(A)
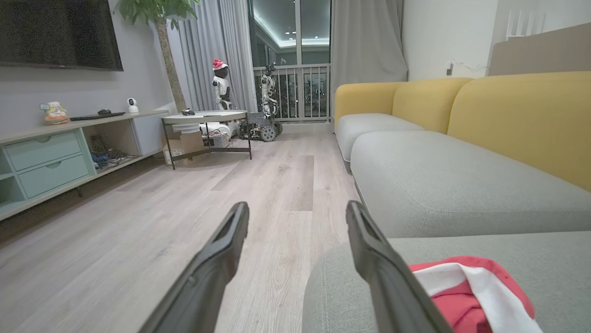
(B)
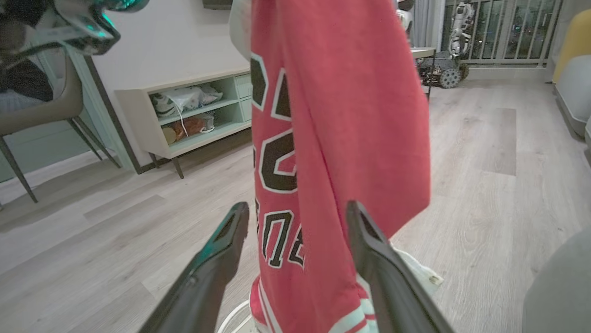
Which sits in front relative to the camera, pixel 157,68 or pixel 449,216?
pixel 449,216
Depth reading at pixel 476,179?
1.05 m
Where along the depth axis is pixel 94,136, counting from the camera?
1.64 m
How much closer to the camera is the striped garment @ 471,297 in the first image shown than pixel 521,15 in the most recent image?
2.48 m
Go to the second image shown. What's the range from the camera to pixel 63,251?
0.95 m
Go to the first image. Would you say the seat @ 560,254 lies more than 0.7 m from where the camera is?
no
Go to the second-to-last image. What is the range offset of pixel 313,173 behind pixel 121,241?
0.78 m
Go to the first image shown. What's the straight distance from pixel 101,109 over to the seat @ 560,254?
2.73 m
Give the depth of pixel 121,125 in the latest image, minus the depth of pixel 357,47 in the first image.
-1.90 m
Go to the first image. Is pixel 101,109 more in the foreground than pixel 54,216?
no
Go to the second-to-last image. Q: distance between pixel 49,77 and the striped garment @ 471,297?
2.43 m
